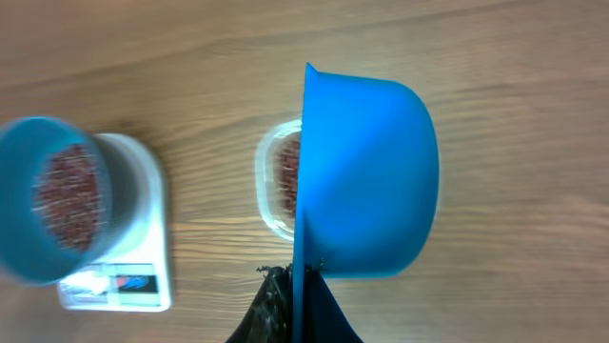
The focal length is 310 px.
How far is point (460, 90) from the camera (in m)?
0.318
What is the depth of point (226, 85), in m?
0.372
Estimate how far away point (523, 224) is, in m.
0.304
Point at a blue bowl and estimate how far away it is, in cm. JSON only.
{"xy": [39, 262], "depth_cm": 33.2}
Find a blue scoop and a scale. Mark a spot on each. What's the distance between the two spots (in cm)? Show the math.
Blue scoop: pixel (368, 168), depth ≈ 9.9 cm
Scale: pixel (124, 284), depth ≈ 37.8 cm
Offset across the image ≈ 27.9 cm
Depth offset = 37.8 - 9.9 = 27.9 cm
Distance = √(offset across the image² + depth offset²) = √(27.9² + 27.9²) = 39.5 cm
